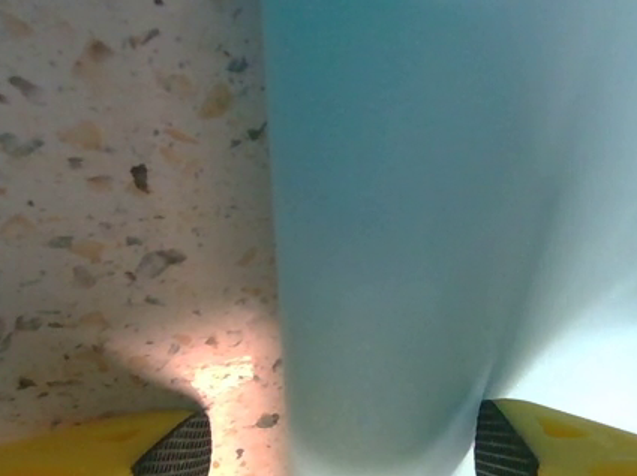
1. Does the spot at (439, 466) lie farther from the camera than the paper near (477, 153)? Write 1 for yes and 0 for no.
1
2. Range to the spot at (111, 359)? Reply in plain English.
It's roughly 7.9 cm from the lens.
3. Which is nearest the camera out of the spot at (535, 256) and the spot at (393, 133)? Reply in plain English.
The spot at (393, 133).
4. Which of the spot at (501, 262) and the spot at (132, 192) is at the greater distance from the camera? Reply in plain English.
The spot at (501, 262) is farther.
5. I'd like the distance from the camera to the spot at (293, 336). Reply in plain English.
8.7 cm.
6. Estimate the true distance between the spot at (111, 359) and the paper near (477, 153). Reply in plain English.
Looks like 5.7 cm.
